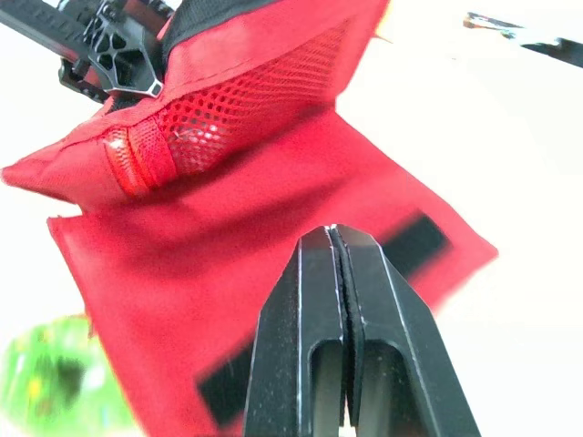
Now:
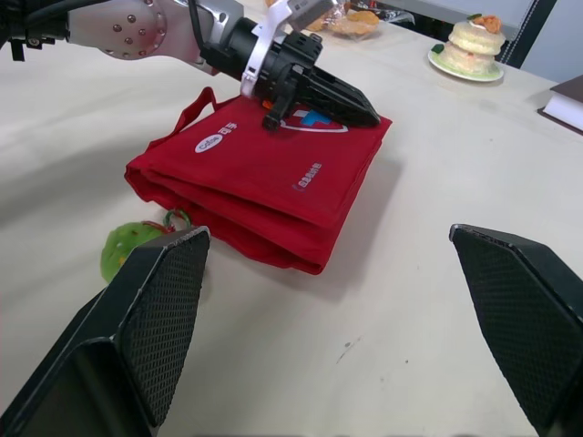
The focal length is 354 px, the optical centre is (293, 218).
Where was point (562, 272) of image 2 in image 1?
on the gripper
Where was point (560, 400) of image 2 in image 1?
on the gripper
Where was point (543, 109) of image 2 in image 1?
out of view
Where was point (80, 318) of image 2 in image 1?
on the gripper
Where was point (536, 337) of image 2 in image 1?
on the gripper
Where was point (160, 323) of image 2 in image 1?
on the gripper
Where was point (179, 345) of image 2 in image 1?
on the gripper
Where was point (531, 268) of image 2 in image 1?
on the gripper
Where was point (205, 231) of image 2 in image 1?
on the gripper
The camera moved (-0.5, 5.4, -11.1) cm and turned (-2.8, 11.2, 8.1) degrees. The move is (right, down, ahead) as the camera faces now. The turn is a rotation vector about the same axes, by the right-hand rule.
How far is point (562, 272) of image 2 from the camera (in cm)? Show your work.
In image 1: it moves with the camera, so can't triangulate
Depth ≈ 6.8 cm
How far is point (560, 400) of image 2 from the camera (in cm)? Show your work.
In image 1: it moves with the camera, so can't triangulate
Depth ≈ 6.2 cm
